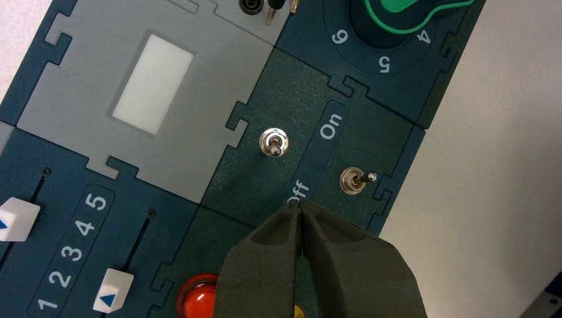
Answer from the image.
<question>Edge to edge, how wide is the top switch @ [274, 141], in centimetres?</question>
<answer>around 1.7 centimetres</answer>
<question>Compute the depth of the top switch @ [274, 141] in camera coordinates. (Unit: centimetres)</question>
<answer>around 16.6 centimetres</answer>
